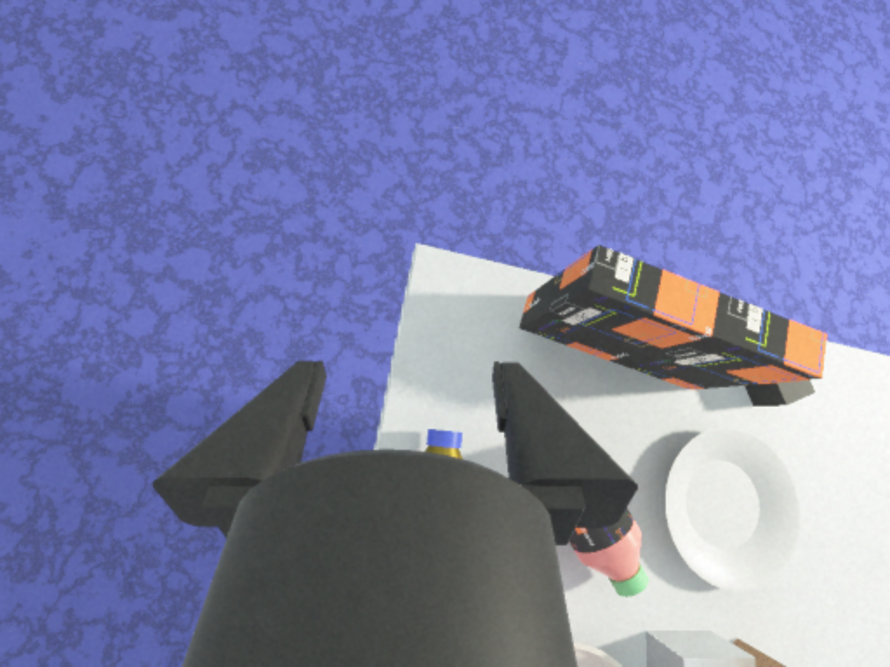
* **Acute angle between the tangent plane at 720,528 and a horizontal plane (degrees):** 0
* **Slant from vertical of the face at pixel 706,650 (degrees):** 2
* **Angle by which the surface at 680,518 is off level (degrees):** 25
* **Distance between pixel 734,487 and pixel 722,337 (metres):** 0.22
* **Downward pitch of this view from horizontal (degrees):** 75
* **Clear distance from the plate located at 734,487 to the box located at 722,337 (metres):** 0.04
